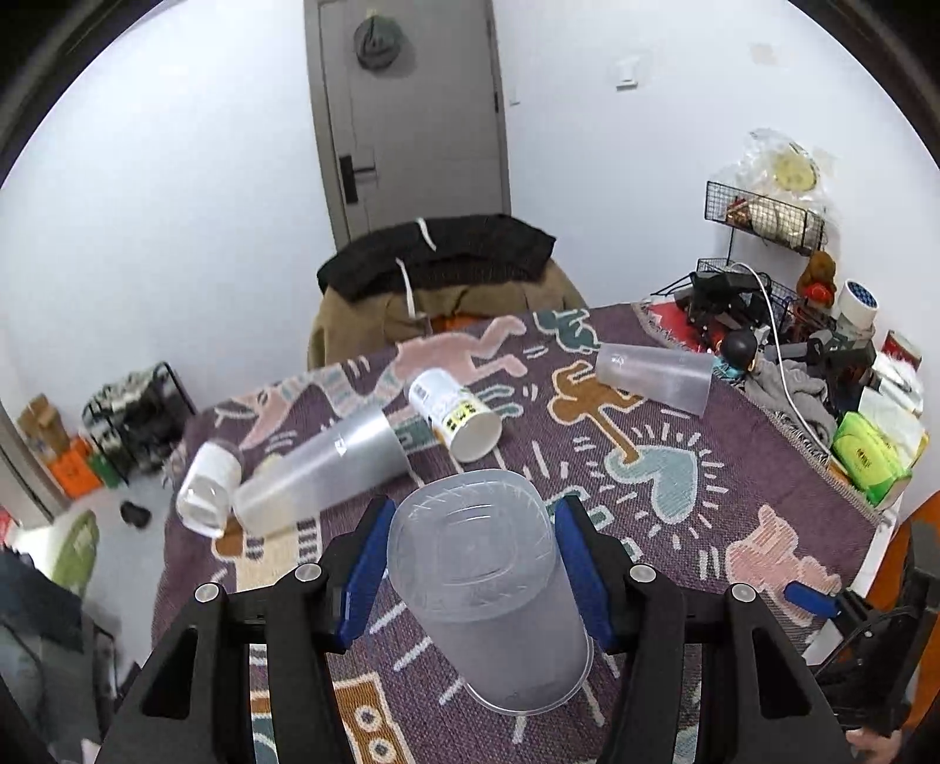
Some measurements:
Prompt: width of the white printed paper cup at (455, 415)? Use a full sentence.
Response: In reality, the white printed paper cup at (455, 415) is 2 inches wide.

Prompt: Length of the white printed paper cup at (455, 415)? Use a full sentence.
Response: Tip to tip, the white printed paper cup at (455, 415) measures about 5 inches.

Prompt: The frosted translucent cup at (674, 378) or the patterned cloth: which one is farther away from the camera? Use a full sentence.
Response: Looking at the frosted translucent cup at (674, 378) and the patterned cloth, the one further back is the frosted translucent cup.

